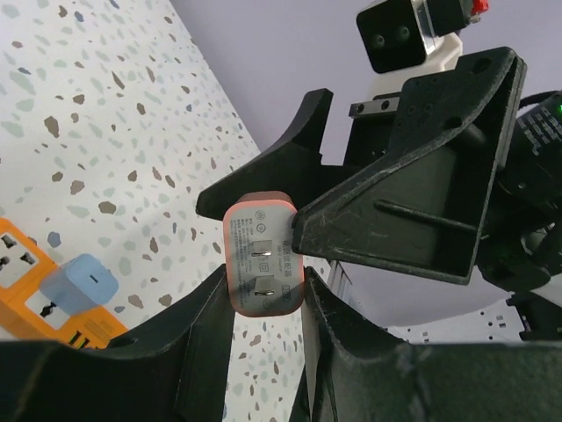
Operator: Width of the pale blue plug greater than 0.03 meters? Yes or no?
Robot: yes
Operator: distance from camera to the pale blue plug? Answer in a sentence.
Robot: It's about 0.264 meters away.
